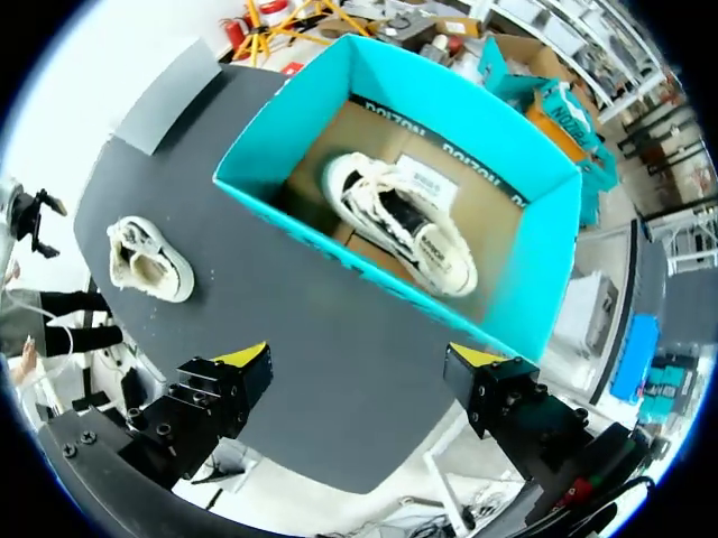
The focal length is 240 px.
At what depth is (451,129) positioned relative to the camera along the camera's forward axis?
312 mm

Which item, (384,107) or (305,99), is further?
(384,107)

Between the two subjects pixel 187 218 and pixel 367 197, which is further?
pixel 187 218

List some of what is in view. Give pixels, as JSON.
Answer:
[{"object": "box", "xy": [337, 242]}, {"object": "table sneaker", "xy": [148, 260]}]

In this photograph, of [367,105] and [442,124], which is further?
[367,105]

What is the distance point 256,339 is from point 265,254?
132 millimetres

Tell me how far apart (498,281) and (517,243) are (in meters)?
0.075

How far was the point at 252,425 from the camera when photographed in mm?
319

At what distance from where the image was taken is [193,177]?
0.349 metres

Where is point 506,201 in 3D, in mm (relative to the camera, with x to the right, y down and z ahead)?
(263, -118, 360)

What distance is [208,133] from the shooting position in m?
0.357

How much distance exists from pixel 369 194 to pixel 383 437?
1.256ft

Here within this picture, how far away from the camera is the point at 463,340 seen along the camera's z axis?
343 millimetres

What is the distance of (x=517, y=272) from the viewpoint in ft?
1.021

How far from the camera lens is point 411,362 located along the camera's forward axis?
34.0 cm

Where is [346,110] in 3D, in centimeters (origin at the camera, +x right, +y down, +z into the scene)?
(-2.7, -28.2, 36.2)

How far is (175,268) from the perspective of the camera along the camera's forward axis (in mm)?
297

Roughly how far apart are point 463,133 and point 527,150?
0.345ft
